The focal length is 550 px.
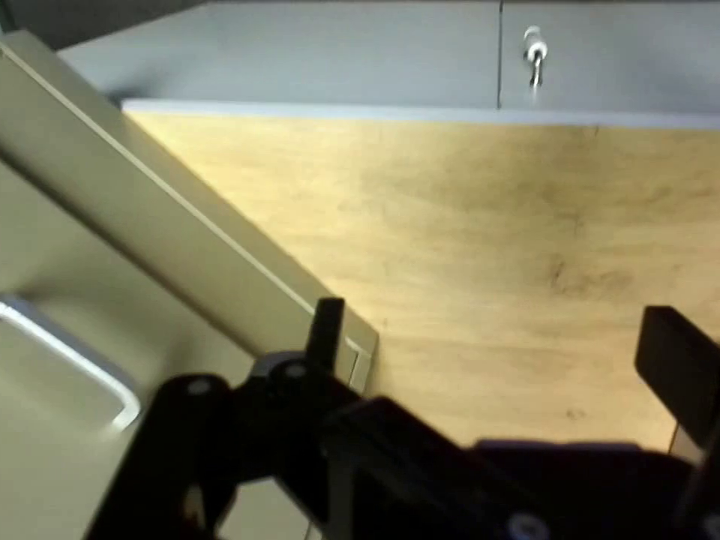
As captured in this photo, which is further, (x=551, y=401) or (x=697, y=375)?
(x=551, y=401)

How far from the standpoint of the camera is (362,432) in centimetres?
9.0

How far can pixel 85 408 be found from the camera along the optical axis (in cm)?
30.4

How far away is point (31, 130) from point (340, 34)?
48.8cm

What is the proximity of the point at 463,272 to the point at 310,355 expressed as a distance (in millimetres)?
351

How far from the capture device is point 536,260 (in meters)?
0.441

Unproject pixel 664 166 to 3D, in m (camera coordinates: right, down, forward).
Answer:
(0.213, -0.073, 0.379)

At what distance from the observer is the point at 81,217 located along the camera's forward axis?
1.222 feet

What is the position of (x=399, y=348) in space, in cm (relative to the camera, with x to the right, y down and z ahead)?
(3.8, 7.5, 52.3)

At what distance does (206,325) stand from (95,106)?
198 mm

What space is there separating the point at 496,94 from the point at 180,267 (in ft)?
1.088

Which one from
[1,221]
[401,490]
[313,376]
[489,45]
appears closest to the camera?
[401,490]

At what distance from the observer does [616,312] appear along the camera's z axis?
45.1 centimetres

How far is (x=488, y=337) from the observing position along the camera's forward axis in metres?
0.494

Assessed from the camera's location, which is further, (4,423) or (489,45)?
(489,45)

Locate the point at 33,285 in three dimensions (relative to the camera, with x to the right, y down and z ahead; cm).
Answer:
(-18.8, 0.9, 32.3)

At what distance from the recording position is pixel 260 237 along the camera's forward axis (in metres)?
0.484

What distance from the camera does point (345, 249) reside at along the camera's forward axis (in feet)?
1.562

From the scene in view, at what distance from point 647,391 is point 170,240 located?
427 mm

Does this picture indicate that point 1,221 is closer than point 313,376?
No

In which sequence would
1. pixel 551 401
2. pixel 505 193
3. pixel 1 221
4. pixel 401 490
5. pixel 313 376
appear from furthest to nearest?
pixel 551 401, pixel 505 193, pixel 1 221, pixel 313 376, pixel 401 490

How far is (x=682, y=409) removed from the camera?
13.4 centimetres

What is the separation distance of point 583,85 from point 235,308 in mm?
396
